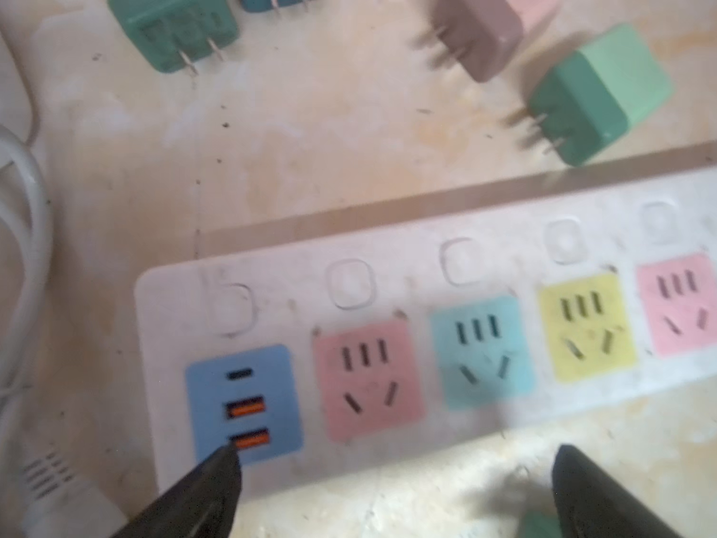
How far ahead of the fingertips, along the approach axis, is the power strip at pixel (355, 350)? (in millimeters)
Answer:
about 30mm
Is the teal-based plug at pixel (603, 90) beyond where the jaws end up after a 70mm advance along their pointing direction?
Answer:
yes
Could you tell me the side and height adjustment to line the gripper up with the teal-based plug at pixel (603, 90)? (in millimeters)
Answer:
right 90mm / up 95mm
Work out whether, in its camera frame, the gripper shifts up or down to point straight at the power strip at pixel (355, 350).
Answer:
up
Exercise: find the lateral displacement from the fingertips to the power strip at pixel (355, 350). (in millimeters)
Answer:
left 13mm
